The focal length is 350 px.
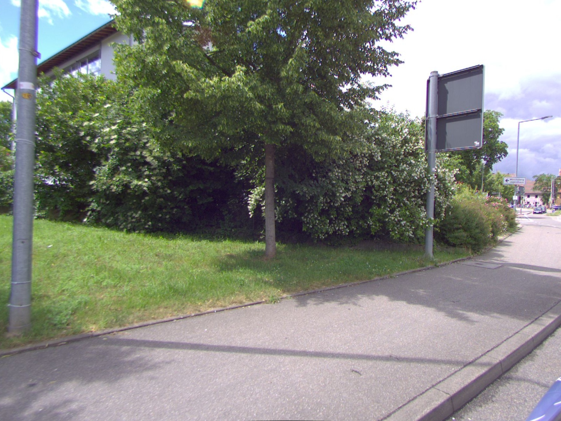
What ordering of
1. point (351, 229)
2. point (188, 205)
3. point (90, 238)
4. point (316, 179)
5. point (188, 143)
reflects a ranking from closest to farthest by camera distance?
1. point (188, 143)
2. point (316, 179)
3. point (90, 238)
4. point (351, 229)
5. point (188, 205)

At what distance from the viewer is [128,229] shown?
36.4 ft

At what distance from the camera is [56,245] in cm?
741

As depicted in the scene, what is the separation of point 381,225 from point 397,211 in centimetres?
120

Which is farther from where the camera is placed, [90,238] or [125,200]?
[125,200]

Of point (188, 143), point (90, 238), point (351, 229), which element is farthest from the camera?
point (351, 229)

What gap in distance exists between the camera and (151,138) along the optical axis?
648 centimetres

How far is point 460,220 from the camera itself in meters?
10.1

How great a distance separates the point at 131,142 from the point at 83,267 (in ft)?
18.3

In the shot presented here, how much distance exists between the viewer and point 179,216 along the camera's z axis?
1150cm

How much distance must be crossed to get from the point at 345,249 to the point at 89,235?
6857mm

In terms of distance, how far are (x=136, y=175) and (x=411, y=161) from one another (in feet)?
26.0

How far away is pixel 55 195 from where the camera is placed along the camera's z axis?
12.7 meters

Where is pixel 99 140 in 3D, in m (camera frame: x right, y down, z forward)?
(-5.63, -2.09, 10.95)

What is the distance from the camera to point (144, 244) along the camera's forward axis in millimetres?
8530

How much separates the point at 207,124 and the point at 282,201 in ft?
11.1

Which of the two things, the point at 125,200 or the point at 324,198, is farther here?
the point at 125,200

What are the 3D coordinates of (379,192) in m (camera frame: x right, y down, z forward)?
(2.73, -0.49, 9.46)

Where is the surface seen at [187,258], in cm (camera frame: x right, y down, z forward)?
(-190, 95, 720)

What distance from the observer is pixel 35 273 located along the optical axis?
212 inches

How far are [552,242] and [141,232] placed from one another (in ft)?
51.6

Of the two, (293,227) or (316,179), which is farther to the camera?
(293,227)

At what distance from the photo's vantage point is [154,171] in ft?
34.2
